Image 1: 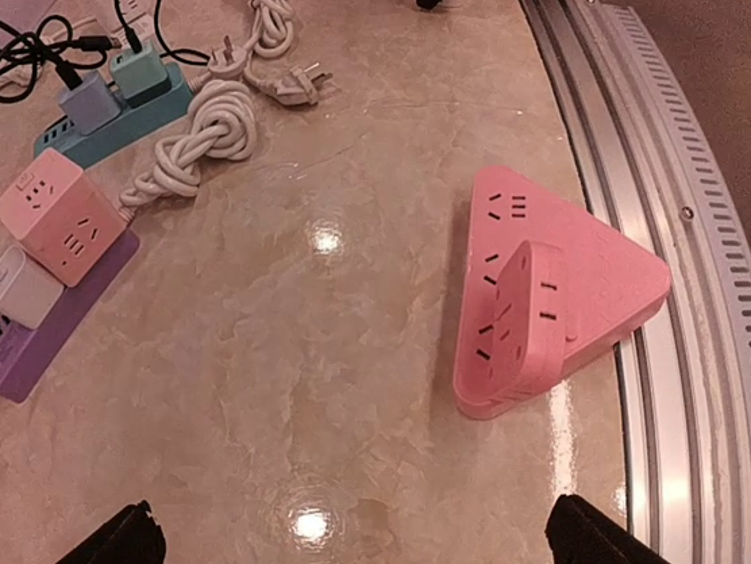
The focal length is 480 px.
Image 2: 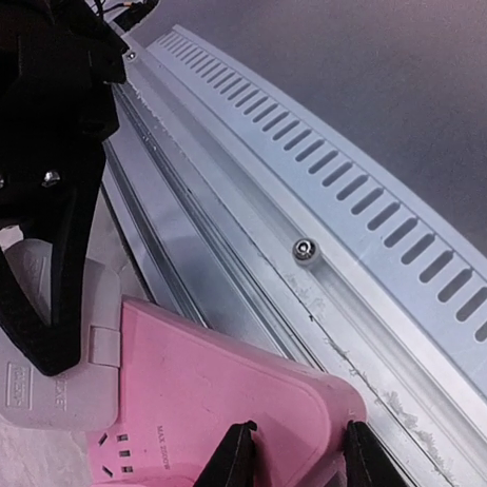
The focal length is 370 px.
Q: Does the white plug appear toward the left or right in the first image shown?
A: left
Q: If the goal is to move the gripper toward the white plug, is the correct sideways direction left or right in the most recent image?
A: left
